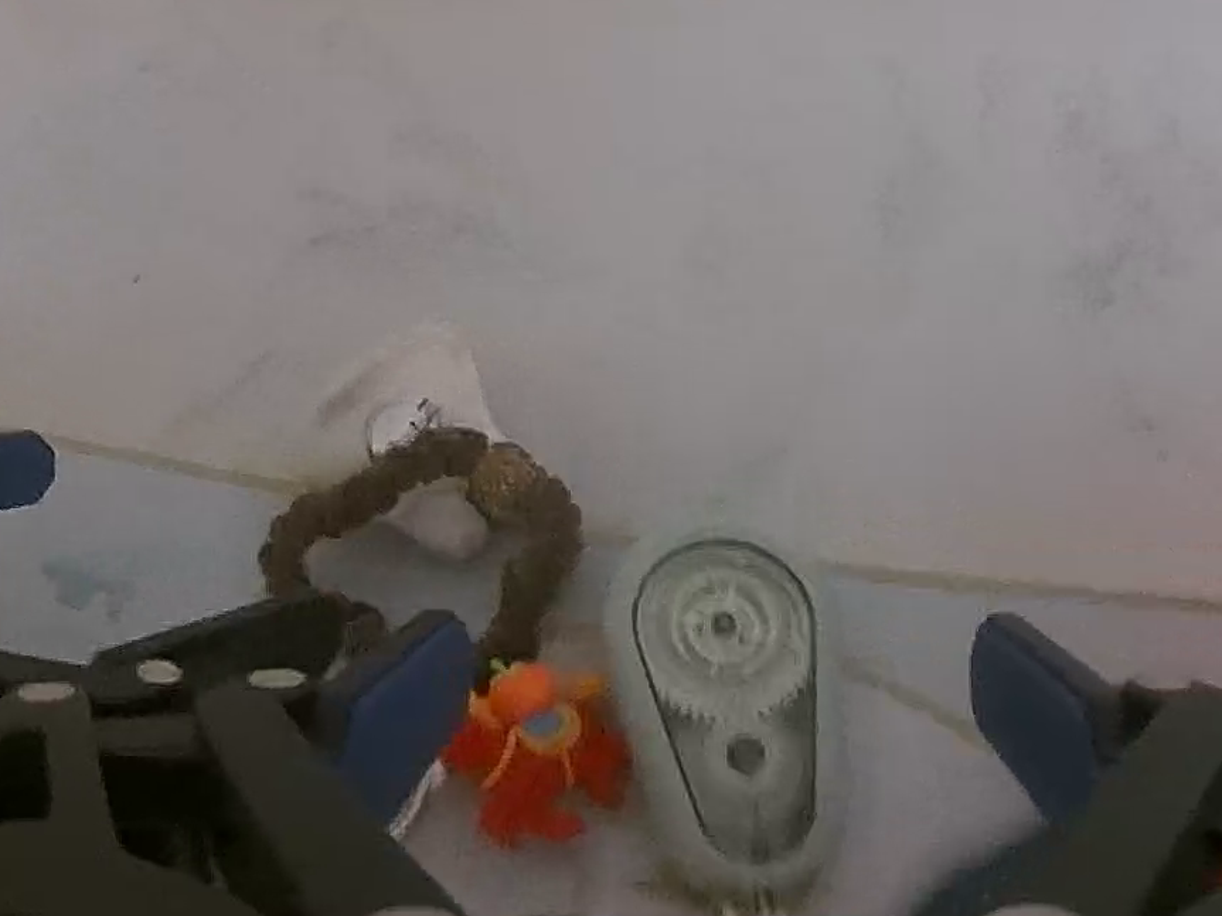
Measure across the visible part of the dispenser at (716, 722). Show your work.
Real size ~ 4.2 cm
Edge pixels: (627, 734), (834, 708)
Apparent size = sqrt((834 - 627)**2 + (734 - 708)**2) = 209 px
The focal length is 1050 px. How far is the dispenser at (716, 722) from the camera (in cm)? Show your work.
Distance from the camera = focal length * real size / apparent size = 1050 * 4.2 / 209 = 21.1 cm
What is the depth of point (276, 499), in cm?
25.8
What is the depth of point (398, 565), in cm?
24.3
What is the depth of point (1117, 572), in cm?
23.5
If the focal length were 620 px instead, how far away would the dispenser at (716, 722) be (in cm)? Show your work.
Distance from the camera = focal length * real size / apparent size = 620 * 4.2 / 209 = 12.5 cm
